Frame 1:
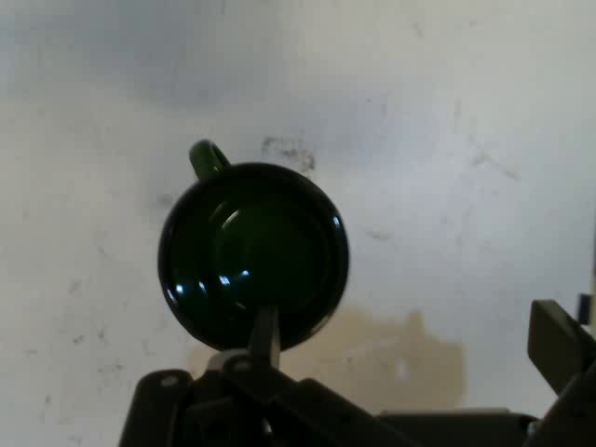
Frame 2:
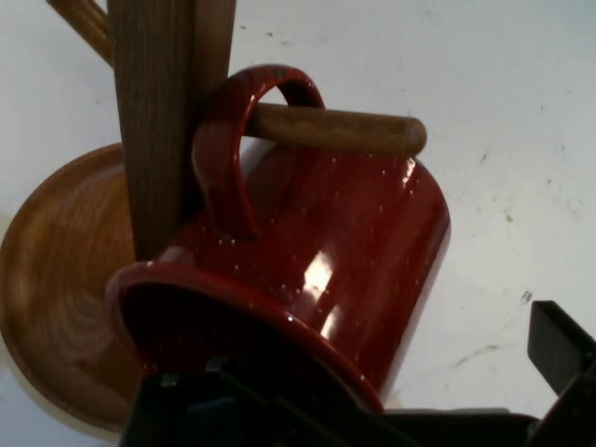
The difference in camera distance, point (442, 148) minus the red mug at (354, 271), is two hundred five millimetres.
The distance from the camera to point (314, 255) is one hundred fifty-seven millimetres.
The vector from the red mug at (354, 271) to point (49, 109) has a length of two hundred thirty-seven millimetres.
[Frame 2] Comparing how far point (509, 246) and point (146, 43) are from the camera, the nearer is point (146, 43).
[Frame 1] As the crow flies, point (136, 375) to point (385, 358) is one hundred forty-nine millimetres.
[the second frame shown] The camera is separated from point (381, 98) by three hundred seventy-eight millimetres.
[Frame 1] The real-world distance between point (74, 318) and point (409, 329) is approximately two hundred three millimetres.
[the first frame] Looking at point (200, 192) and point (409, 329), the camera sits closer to point (200, 192).
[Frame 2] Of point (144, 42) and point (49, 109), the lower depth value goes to point (144, 42).
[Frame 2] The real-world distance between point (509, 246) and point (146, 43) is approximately two hundred sixty-six millimetres.
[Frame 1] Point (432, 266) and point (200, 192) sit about one hundred forty-six millimetres from each other.
